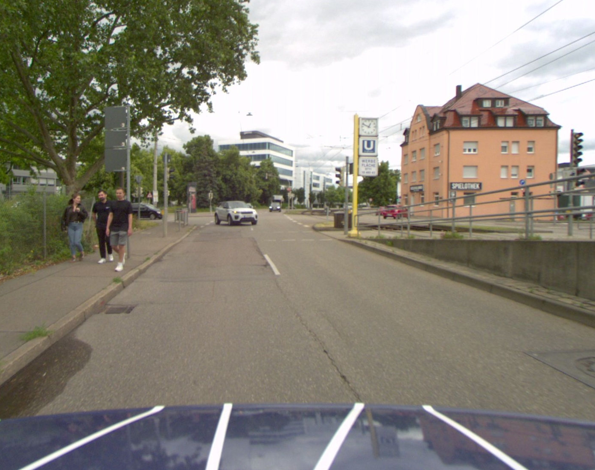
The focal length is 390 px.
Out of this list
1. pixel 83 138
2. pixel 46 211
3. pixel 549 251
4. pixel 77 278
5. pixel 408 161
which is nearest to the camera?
pixel 549 251

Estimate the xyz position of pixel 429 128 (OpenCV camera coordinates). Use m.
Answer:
(17.91, -15.24, 58.46)

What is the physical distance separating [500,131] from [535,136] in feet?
13.8

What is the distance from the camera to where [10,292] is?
600 centimetres

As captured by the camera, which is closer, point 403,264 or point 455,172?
point 403,264

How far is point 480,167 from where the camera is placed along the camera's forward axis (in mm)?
54933

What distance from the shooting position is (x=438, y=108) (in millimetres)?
60161

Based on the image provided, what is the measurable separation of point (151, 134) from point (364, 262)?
22711 millimetres

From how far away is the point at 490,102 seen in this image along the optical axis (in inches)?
2201

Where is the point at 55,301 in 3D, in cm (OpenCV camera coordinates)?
(-391, 109, 574)

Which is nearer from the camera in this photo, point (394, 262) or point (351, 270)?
point (351, 270)

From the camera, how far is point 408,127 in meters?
66.8

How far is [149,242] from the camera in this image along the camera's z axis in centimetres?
1458

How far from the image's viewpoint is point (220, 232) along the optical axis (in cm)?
2008

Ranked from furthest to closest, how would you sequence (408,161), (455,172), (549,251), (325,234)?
(408,161) → (455,172) → (325,234) → (549,251)

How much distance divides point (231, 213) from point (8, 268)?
18.2m

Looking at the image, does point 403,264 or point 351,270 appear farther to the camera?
point 403,264

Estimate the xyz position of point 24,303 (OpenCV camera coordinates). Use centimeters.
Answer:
(-432, 109, 554)

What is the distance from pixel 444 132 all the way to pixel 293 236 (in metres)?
44.8

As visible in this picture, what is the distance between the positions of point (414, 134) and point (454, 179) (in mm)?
12638

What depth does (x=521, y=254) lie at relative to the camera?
6980mm

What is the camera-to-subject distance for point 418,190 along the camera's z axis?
62.7m

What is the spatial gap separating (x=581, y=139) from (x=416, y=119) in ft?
151
